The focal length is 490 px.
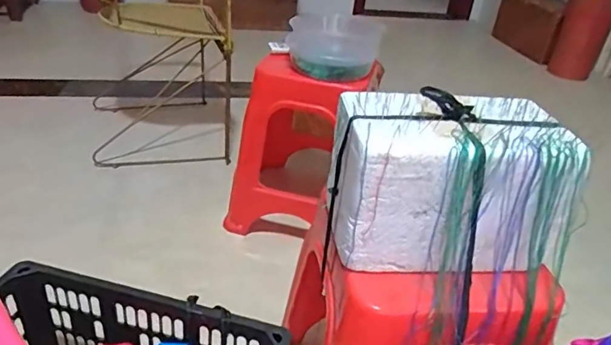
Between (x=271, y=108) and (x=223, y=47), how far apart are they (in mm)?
376

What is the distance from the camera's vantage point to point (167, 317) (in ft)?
2.715

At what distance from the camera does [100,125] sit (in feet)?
5.612

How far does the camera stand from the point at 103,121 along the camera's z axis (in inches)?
68.80

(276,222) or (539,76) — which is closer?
(276,222)

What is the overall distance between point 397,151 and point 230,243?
869mm

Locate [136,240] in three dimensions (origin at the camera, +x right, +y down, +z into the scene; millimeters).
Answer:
(-449, 180, 1290)

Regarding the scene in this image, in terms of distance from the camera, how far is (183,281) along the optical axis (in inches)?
47.11

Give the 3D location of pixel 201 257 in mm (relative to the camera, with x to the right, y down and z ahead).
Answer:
(-272, 221, 1271)

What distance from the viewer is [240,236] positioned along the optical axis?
1.345 m

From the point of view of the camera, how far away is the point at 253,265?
125.2 centimetres

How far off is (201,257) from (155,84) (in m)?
0.877

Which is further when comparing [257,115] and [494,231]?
[257,115]

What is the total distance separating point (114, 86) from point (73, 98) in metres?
0.163

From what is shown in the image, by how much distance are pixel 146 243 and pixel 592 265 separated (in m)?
1.211

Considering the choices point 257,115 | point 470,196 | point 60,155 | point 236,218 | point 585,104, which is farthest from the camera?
point 585,104

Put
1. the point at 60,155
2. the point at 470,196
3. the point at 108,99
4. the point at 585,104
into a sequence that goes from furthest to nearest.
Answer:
the point at 585,104 → the point at 108,99 → the point at 60,155 → the point at 470,196

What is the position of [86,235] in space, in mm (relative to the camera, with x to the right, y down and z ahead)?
(-577, 167, 1277)

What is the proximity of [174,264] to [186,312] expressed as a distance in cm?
45.7

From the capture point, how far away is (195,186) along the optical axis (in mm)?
1495

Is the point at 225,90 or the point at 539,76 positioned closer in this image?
the point at 225,90

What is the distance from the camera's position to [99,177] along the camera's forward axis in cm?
149.6

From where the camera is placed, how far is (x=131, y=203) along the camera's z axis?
141.6cm
